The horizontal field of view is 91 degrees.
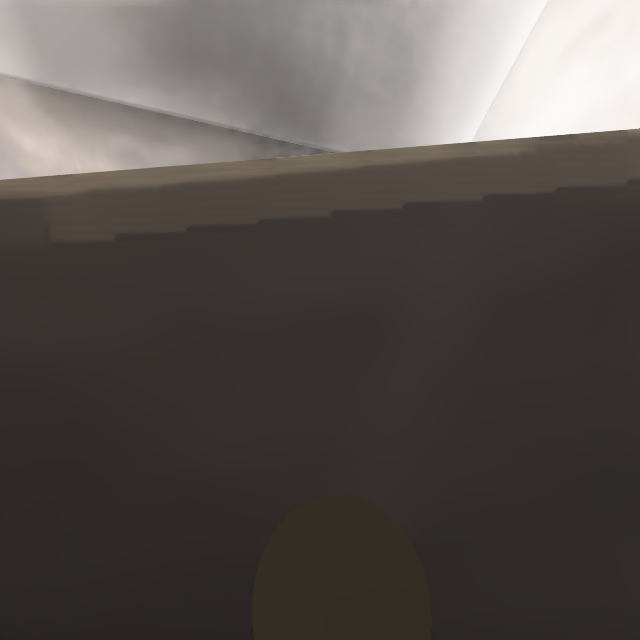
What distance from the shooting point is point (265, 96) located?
109mm

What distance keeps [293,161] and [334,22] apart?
0.273 feet

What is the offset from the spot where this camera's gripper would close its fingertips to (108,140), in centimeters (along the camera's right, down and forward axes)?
(-7.7, -6.0, 0.7)

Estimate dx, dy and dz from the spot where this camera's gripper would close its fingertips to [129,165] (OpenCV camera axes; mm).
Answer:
(-74, -54, 14)

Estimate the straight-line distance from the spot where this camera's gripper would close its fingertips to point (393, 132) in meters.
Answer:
0.070

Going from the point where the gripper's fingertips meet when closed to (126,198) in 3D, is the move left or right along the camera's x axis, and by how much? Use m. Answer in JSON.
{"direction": "left", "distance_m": 0.018}

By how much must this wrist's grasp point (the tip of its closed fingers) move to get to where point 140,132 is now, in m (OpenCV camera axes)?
(-0.064, -0.063, 0.005)

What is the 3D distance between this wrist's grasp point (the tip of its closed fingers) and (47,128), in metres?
0.116

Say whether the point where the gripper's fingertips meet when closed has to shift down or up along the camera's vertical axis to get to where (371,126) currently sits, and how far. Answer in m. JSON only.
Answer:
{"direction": "up", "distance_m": 0.061}

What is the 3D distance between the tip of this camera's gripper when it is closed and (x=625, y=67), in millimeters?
151

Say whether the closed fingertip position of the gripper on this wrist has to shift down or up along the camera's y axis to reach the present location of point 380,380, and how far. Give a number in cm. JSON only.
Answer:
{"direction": "down", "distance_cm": 1.7}

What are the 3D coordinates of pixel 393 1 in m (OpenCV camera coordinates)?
(0.022, -0.095, 0.093)

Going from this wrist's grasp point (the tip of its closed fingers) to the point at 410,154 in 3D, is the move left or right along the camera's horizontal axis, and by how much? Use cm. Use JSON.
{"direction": "right", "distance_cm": 2.2}

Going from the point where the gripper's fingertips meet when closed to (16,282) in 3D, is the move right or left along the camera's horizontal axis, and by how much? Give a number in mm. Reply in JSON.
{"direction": "left", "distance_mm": 23}

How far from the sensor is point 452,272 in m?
0.029

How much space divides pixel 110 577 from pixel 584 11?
0.181 meters

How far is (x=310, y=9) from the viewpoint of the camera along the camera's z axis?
9.3 cm

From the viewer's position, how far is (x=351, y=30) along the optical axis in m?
0.097

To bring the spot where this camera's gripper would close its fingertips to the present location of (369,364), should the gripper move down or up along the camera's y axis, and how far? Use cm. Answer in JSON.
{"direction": "down", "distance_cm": 1.6}
